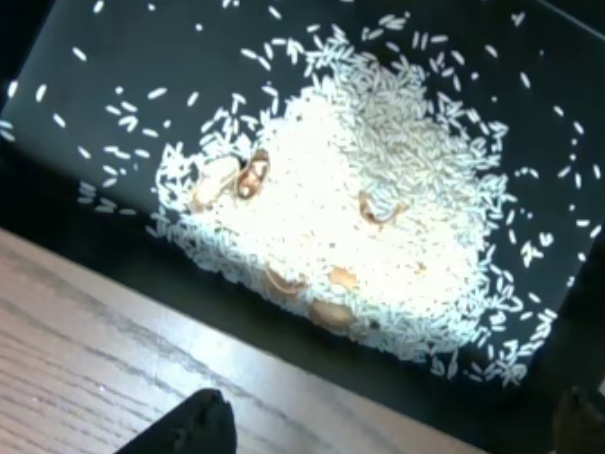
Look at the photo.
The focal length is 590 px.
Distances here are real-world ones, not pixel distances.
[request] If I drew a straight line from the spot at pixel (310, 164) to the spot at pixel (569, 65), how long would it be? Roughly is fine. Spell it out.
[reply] twelve centimetres
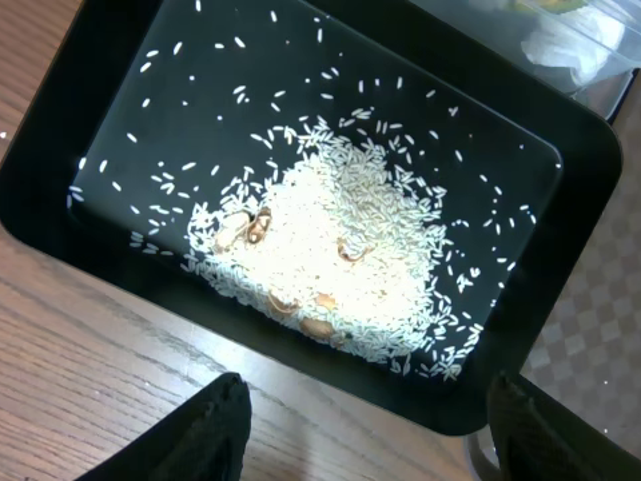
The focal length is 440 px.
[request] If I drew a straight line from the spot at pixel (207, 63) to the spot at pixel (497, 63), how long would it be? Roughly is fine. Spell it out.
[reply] sixteen centimetres
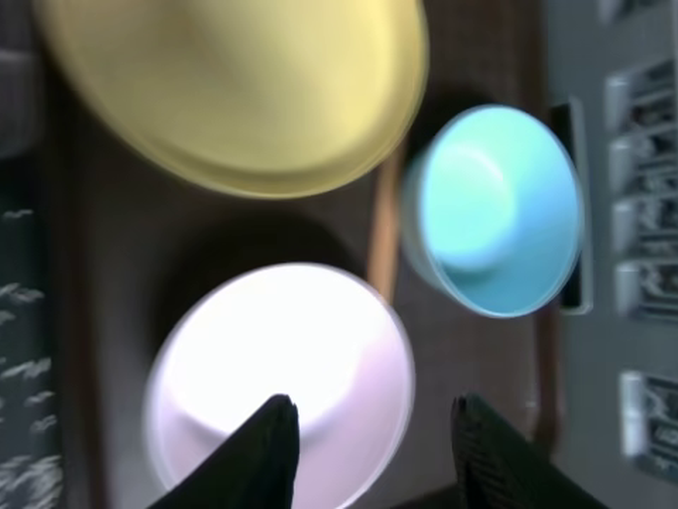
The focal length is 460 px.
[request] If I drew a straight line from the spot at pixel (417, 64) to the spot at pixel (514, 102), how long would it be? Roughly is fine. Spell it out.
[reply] ten centimetres
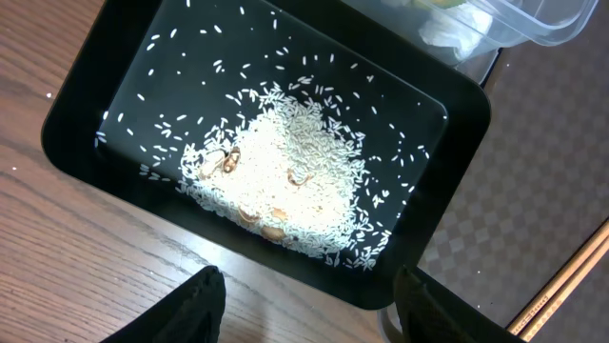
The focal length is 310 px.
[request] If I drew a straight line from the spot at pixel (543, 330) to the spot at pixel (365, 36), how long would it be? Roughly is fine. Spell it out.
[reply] thirty-one centimetres
